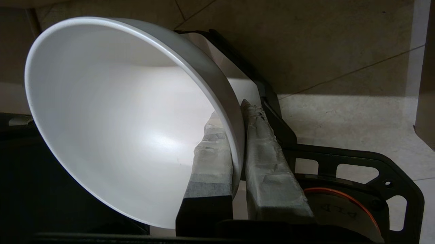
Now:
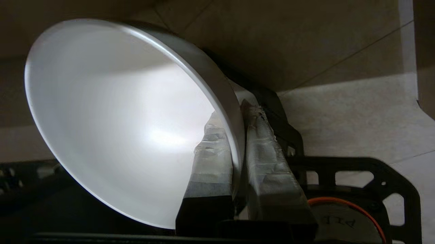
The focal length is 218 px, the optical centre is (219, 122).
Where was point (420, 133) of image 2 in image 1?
[409, 160]
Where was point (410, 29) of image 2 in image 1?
[418, 54]
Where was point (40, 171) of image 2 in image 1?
[10, 122]
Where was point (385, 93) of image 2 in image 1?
[383, 113]
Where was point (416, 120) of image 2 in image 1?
[408, 145]
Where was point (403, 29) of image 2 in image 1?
[412, 52]
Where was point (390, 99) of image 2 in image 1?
[387, 121]
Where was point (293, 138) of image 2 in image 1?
[287, 139]
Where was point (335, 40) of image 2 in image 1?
[345, 52]
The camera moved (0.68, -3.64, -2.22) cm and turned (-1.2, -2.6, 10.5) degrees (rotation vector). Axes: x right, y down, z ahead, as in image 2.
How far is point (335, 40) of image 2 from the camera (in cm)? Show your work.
Match in image 1: (345, 52)
Lens distortion: small
Corrected for the turn = (345, 52) rotated by (1.2, 2.6, -10.5) degrees = (344, 21)
Shift in y = 21 − 40 = -19 px
Pixels from centre = 21 − 122 = -101 px
Depth = (focal length × move down − pixels from centre × move ahead) / shift = (218 × (-3.64) − (-101) × (-2.22)) / (-19) = (-793.52 − 224.22) / (-19) = -1017.74 / (-19) = 53.6 cm
